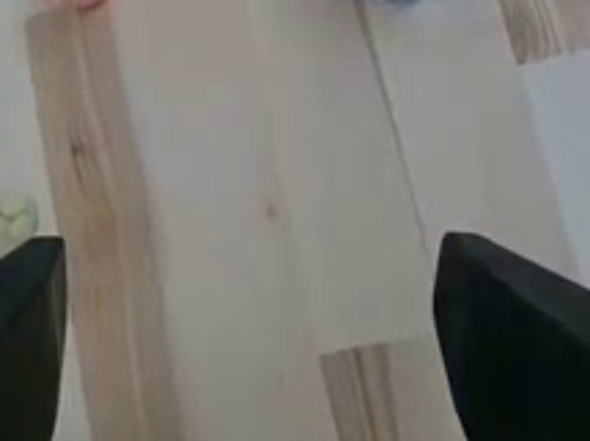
- the depth at the spot at pixel (x=83, y=349)? Round it. Don't use digits.
- Thirty-three centimetres.
- Of the spot at pixel (x=391, y=267) and the spot at pixel (x=1, y=278), which has the smaller depth?
- The spot at pixel (x=1, y=278).
- If I'm looking through this camera, how far away is the spot at pixel (x=330, y=349)? Round it. Don't use digits.
- Thirty-two centimetres.
- Compute the depth of the spot at pixel (x=78, y=343) in camera coordinates. Round it. Don't use digits.
- Thirty-three centimetres.
